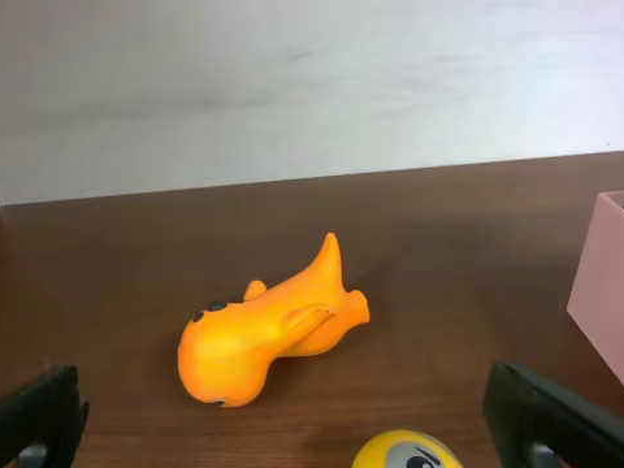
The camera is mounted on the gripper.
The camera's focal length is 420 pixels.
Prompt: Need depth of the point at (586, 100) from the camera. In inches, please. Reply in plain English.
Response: From where the picture was taken, the point at (586, 100) is about 22.2 in away.

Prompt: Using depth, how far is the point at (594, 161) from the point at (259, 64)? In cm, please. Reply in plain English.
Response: The vector from the point at (594, 161) to the point at (259, 64) has a length of 46.2 cm.

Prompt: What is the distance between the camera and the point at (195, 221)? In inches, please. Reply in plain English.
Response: The point at (195, 221) is at a depth of 21.4 in.

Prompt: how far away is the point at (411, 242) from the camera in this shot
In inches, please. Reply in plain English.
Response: In this image, the depth of the point at (411, 242) is roughly 17.8 in.

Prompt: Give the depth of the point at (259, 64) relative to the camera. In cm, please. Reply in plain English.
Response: Seen from the camera, the point at (259, 64) lies at a depth of 55.4 cm.

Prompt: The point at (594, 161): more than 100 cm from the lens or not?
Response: No.

